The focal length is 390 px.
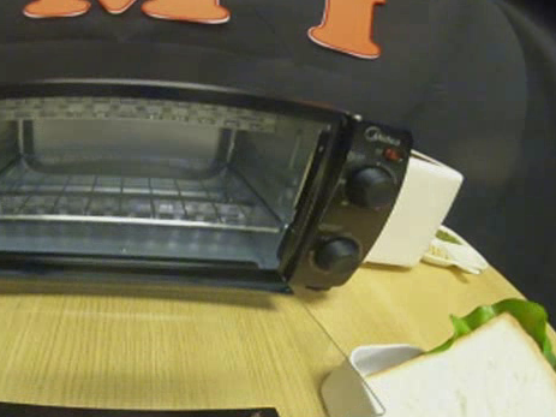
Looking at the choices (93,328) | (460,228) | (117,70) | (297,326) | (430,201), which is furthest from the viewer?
(460,228)

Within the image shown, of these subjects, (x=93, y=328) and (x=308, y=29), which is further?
(x=308, y=29)

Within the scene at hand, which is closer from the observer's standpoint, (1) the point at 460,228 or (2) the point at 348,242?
(2) the point at 348,242

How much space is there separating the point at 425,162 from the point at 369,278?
6.15 inches

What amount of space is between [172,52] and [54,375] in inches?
24.09

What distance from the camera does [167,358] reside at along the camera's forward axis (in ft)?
0.77

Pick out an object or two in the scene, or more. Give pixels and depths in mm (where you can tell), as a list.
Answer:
- white dish (359, 416): 195 mm
- toaster oven (144, 188)

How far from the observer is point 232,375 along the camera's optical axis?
23.7 centimetres

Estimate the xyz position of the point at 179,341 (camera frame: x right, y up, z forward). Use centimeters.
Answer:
(-6.7, -10.7, 25.4)

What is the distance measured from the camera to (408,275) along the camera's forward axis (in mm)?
459

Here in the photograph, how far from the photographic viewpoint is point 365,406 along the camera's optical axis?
0.19 meters

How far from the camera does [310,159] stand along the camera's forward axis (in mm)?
291

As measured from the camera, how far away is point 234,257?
33.8 cm

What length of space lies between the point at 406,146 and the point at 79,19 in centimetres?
57.2

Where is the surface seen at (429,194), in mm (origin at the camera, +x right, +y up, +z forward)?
(167, 27, 408)

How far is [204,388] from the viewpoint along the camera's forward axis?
0.22 m

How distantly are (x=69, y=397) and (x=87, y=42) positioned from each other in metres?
0.63

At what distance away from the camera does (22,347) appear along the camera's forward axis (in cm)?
20.1
